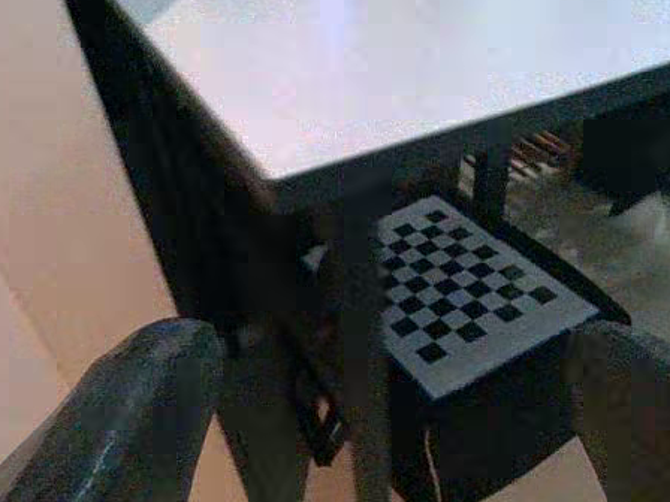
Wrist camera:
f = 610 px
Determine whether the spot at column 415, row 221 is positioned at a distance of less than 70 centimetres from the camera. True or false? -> false
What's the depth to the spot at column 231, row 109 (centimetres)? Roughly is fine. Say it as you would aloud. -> thirty-five centimetres
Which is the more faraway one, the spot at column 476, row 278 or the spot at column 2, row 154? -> the spot at column 476, row 278
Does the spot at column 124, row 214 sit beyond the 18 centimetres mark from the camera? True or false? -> true
